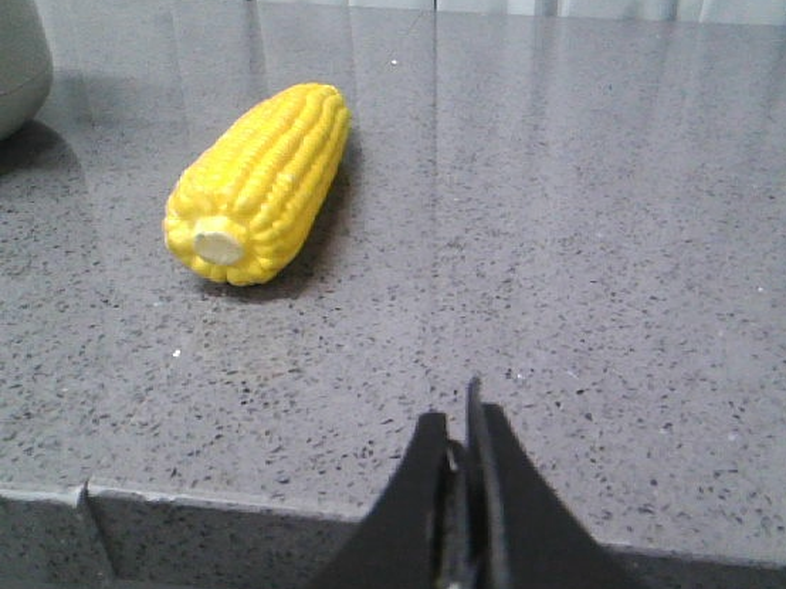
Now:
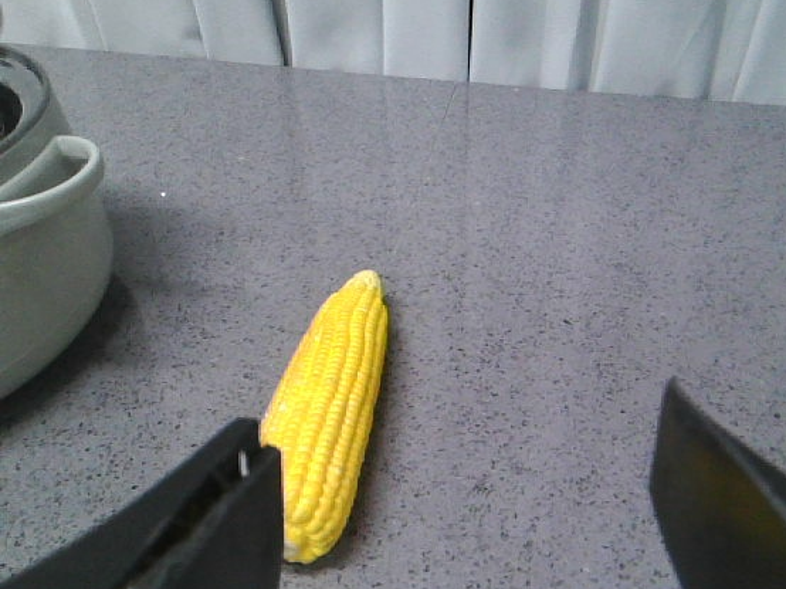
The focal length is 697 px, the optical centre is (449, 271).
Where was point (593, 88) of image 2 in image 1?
[561, 14]
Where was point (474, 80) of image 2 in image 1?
[441, 8]
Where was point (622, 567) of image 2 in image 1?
[613, 294]
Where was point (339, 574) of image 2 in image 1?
[292, 302]
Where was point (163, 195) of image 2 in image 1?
[112, 69]
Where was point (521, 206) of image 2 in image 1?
[491, 77]
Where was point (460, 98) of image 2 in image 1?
[427, 18]
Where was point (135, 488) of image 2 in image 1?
[57, 248]
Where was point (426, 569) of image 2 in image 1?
[392, 298]
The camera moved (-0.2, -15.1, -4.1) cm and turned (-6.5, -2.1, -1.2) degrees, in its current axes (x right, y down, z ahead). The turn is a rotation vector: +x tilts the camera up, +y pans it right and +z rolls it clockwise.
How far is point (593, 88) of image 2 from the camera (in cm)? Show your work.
In image 1: (561, 14)
Lens distortion: small
With the camera's turn undone = (561, 14) rotated by (6.5, 2.1, 1.2) degrees = (600, -79)
Disparity in y = -79 - 88 = -167 px
Pixels from centre = -79 - 271 = -350 px
Depth = (focal length * move down - pixels from centre * move ahead) / disparity = (697 * (-15.1) - (-350) * (-4.1)) / (-167) = (-10524.7 - 1435) / (-167) = -11959.7 / (-167) = 71.6 cm
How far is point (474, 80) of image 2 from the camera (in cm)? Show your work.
In image 1: (441, 8)
Lens distortion: small
With the camera's turn undone = (441, 8) rotated by (6.5, 2.1, 1.2) degrees = (473, -87)
Disparity in y = -87 - 80 = -167 px
Pixels from centre = -87 - 271 = -358 px
Depth = (focal length * move down - pixels from centre * move ahead) / disparity = (697 * (-15.1) - (-358) * (-4.1)) / (-167) = (-10524.7 - 1467.8) / (-167) = -11992.5 / (-167) = 71.8 cm
